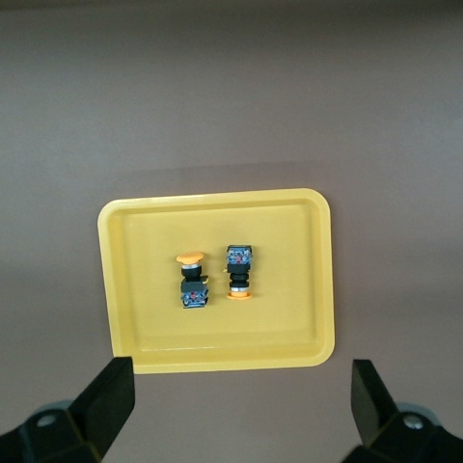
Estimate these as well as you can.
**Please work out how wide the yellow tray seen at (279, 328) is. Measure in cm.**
Around 33.3 centimetres, I'd say.

